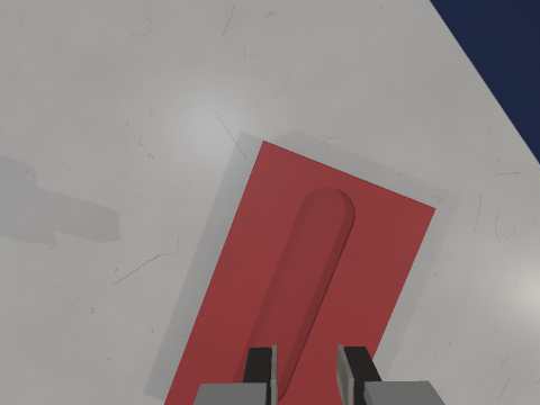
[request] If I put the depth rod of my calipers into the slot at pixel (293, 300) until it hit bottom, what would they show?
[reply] 0.4 centimetres.
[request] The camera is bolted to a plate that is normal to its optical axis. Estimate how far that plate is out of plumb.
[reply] 85°.
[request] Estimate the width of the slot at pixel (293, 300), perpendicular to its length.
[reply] 3.4 centimetres.
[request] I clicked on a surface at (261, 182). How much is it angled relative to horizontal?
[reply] 0°.
